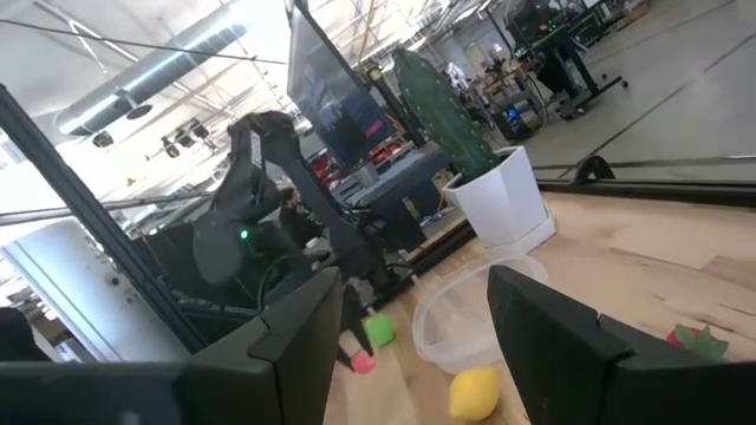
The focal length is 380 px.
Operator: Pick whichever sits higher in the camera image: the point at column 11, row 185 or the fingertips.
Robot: the point at column 11, row 185
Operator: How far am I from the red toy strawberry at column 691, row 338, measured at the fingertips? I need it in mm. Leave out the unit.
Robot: 269
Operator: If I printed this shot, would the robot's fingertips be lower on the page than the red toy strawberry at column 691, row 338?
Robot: no
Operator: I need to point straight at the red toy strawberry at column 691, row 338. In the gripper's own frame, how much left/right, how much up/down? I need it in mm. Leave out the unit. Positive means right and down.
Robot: 208, 119
